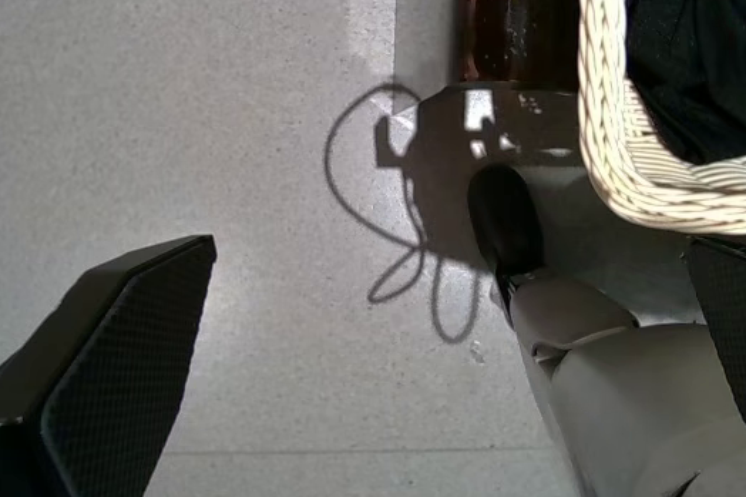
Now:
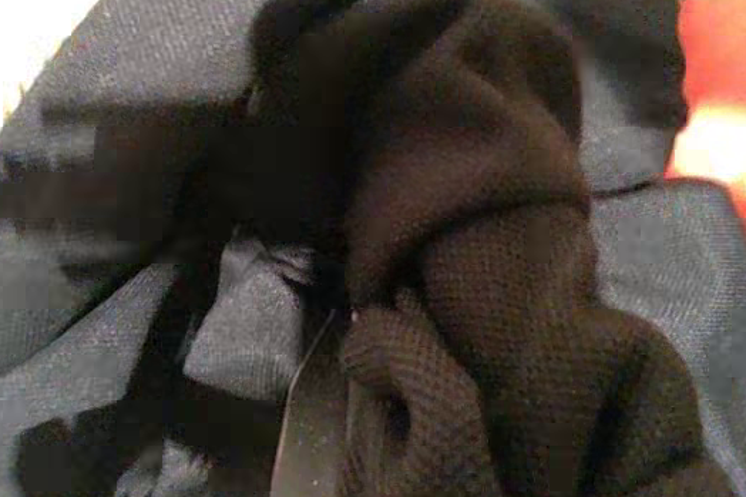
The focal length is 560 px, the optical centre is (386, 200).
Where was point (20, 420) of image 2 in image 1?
out of view
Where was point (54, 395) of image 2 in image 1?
out of view
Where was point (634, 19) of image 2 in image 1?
out of view
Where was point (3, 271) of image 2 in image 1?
out of view
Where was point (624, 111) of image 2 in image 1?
out of view
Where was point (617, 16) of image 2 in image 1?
out of view
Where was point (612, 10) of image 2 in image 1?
out of view
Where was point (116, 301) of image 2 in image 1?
out of view
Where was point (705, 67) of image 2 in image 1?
out of view
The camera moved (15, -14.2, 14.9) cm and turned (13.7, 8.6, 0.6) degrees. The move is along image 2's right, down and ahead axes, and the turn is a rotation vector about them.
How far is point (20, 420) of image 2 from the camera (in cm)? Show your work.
Match in image 1: out of view, so can't triangulate
Estimated depth ≈ 10.5 cm
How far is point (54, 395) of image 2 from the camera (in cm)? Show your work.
Match in image 1: out of view, so can't triangulate
Estimated depth ≈ 10.6 cm
